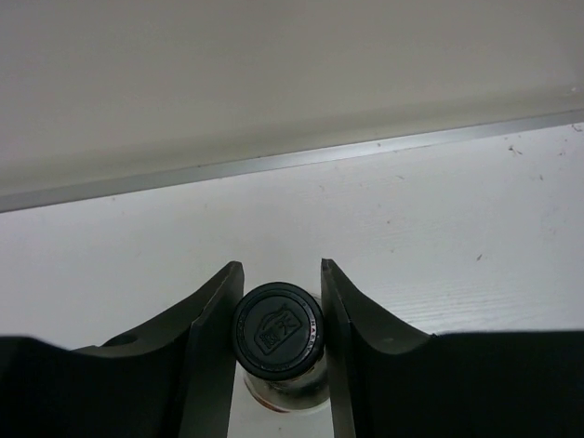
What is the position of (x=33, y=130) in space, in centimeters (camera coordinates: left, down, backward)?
(25.9, -8.8, -36.4)

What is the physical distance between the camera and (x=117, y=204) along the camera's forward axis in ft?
1.424

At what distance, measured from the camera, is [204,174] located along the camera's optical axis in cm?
44.1

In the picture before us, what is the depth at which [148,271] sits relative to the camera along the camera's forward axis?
15.60 inches

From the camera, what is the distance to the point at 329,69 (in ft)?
1.099

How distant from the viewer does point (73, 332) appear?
37.7 cm

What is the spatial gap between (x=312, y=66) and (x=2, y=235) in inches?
16.12

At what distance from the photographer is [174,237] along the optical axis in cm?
40.9

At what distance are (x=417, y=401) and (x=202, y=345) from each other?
0.178 feet

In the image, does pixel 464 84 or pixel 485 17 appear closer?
pixel 485 17

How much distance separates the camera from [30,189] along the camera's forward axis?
17.88 inches

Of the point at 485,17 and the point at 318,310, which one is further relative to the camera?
the point at 485,17

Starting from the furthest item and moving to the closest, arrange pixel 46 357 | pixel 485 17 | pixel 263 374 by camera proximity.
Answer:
pixel 485 17 → pixel 263 374 → pixel 46 357

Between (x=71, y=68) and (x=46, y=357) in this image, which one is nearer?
(x=46, y=357)

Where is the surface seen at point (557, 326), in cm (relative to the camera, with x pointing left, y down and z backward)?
(-24.7, 10.1, -33.4)

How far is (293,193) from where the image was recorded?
0.417 m

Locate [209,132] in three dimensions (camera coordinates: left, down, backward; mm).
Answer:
(90, -94, -401)

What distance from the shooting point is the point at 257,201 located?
417 mm

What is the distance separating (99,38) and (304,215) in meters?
0.245

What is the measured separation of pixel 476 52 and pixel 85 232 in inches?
17.83

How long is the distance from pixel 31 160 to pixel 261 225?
27.0 cm

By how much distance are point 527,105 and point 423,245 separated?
0.207 meters

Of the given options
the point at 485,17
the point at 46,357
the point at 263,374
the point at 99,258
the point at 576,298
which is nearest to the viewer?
the point at 46,357
